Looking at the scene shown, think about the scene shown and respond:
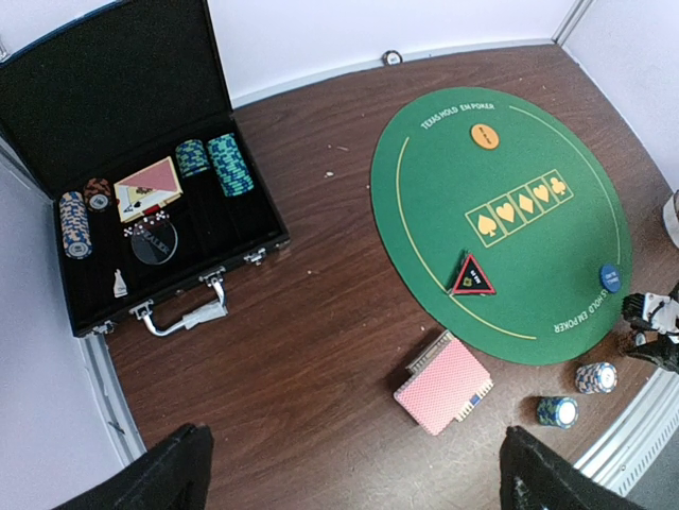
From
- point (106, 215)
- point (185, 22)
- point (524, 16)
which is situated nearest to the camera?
point (185, 22)

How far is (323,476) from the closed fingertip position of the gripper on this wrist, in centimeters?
32.0

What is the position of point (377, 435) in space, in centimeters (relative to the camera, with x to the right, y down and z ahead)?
(3.3, 19.3, 37.6)

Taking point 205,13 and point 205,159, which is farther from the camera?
point 205,159

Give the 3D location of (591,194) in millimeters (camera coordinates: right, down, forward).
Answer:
(434, -126, 529)

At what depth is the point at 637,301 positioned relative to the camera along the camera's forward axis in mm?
349

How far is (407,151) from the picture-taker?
0.502 m

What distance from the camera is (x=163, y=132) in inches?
16.53

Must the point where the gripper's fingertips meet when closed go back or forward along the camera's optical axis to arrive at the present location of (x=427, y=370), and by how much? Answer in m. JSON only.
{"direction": "forward", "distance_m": 0.278}

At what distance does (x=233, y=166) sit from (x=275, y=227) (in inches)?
3.93

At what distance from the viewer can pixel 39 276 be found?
0.354m

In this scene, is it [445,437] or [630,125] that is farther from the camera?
[630,125]

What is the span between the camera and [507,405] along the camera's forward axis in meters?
0.401

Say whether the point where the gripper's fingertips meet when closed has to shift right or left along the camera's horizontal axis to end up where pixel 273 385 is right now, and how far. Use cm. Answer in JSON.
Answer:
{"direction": "left", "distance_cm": 8.6}

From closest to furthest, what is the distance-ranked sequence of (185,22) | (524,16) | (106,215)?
(185,22) → (106,215) → (524,16)

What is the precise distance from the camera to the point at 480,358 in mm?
417

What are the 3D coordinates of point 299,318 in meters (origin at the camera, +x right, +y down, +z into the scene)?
(-0.057, 0.061, 0.410)

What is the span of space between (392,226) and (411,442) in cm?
26.9

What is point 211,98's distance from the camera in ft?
1.381

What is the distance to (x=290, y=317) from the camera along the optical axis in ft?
1.341

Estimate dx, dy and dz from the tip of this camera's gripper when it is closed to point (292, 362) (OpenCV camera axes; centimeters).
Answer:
(-6.5, 5.7, 29.9)

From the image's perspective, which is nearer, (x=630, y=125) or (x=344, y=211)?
(x=344, y=211)

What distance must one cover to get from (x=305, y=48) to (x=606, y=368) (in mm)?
649

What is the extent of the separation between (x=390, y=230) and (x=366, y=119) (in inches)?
7.44

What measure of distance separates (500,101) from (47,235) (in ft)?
2.606

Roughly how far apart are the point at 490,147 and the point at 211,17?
0.459m

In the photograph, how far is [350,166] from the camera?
485 millimetres
